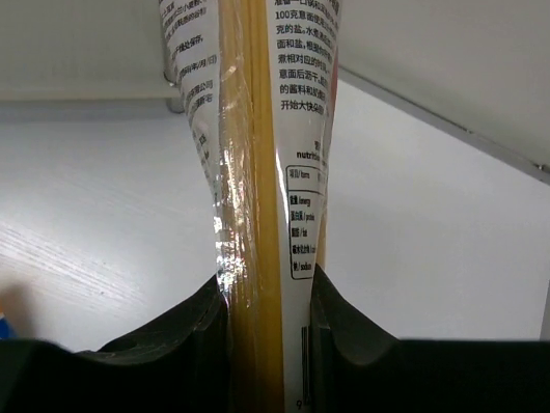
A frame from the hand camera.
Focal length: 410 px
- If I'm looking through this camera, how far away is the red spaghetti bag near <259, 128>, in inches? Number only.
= 4.2
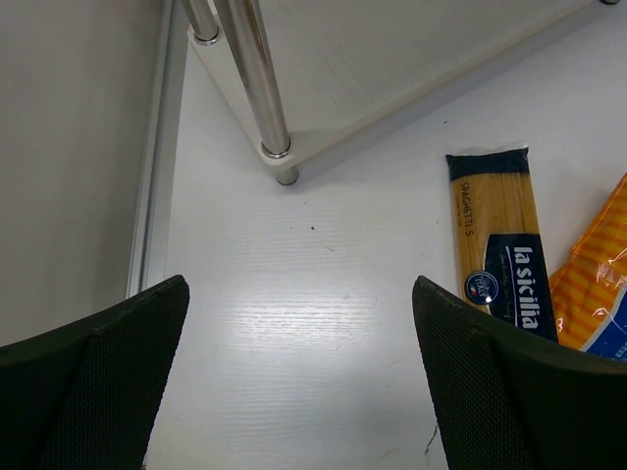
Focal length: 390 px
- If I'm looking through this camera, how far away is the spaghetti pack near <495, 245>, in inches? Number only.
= 14.2
